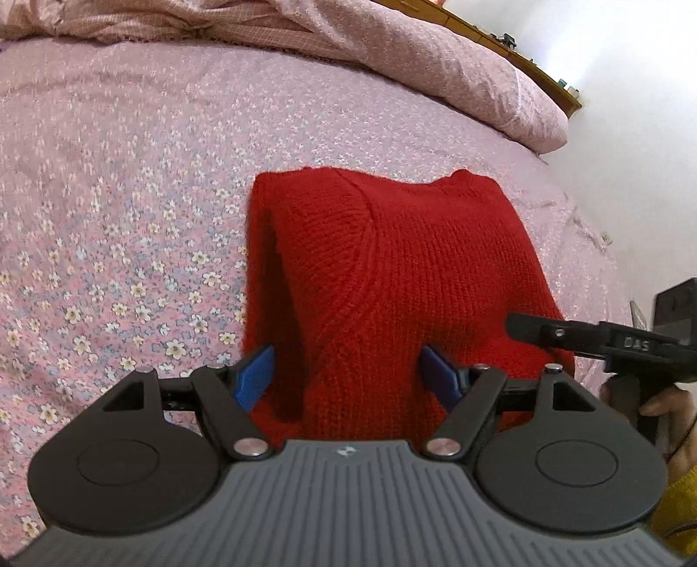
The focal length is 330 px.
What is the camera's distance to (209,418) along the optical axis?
0.068m

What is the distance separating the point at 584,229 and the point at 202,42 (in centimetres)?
89.5

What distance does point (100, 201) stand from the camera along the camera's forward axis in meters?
0.190

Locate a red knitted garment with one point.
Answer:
(392, 279)

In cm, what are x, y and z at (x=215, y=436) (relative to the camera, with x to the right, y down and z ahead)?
(-3.0, 3.7, 6.3)

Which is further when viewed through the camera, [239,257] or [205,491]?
[239,257]

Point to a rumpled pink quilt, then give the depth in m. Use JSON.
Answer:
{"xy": [392, 52], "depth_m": 0.569}

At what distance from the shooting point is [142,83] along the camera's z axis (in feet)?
0.989

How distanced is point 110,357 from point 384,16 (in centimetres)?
71.3

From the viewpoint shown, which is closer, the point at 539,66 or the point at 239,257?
the point at 239,257

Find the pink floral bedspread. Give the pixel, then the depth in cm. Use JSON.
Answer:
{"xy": [109, 196], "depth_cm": 19.6}

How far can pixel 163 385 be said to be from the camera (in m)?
0.084

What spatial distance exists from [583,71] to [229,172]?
247.6cm

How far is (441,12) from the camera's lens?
5.604 ft

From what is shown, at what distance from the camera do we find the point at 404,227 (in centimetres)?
18.1

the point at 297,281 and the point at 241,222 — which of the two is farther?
the point at 241,222

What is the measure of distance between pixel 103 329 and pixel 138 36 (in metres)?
0.559

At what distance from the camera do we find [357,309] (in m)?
0.138

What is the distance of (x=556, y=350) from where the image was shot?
6.85 inches

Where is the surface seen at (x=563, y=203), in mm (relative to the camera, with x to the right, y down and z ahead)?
(500, -166, 627)
